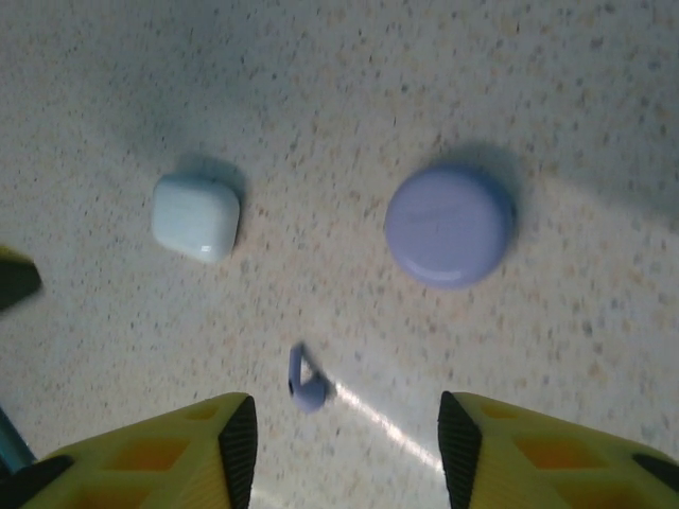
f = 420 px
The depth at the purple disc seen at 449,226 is 16 cm.
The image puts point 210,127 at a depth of 24 cm.
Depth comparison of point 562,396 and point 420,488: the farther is point 420,488.
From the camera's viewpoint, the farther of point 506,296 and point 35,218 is point 35,218.
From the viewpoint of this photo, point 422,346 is 18 cm away.
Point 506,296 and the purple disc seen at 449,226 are 4 cm apart.
